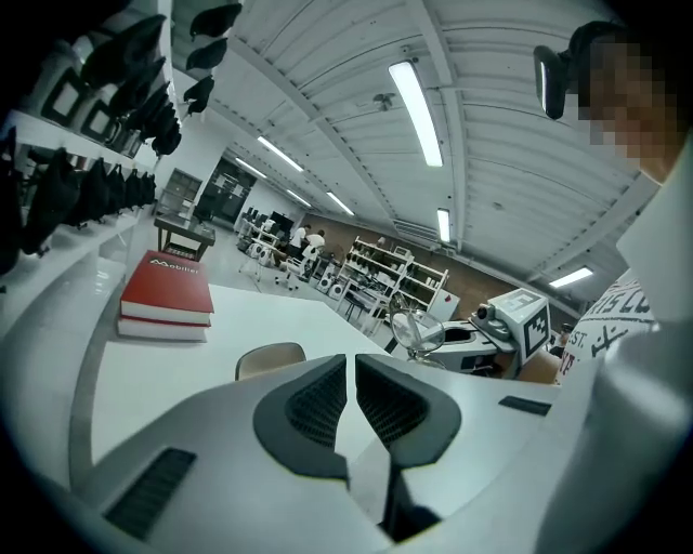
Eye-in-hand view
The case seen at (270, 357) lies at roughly twenty-seven centimetres from the camera.
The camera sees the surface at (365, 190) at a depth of three hundred eighty-six centimetres.
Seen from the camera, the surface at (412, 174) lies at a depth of two hundred fifty centimetres.
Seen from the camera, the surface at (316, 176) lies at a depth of four hundred twenty-six centimetres.
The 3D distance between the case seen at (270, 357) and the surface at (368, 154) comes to three hundred twenty-three centimetres.
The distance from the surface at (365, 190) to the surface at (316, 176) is one hundred fifty-six centimetres.
